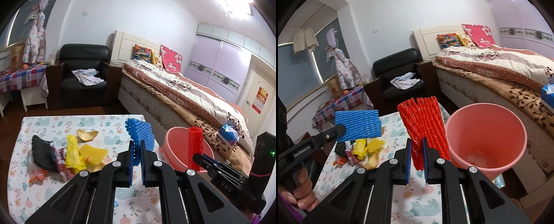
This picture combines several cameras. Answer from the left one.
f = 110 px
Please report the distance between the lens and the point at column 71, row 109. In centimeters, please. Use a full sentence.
From where the picture was taken, the point at column 71, row 109 is about 112.4 centimetres away.
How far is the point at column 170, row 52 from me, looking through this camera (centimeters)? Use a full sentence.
From where the picture was taken, the point at column 170, row 52 is about 208.6 centimetres away.
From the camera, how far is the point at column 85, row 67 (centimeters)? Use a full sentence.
The range from the camera to the point at column 85, row 67 is 128.8 centimetres.
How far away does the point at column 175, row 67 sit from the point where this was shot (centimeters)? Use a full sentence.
Measured from the camera, the point at column 175, row 67 is 223.4 centimetres away.
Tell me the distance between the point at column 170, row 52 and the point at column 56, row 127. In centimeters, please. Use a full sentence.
The distance of the point at column 170, row 52 from the point at column 56, row 127 is about 261.0 centimetres.
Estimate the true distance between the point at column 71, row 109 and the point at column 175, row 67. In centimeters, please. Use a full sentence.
Taking depth into account, the point at column 71, row 109 and the point at column 175, row 67 are 232.4 centimetres apart.
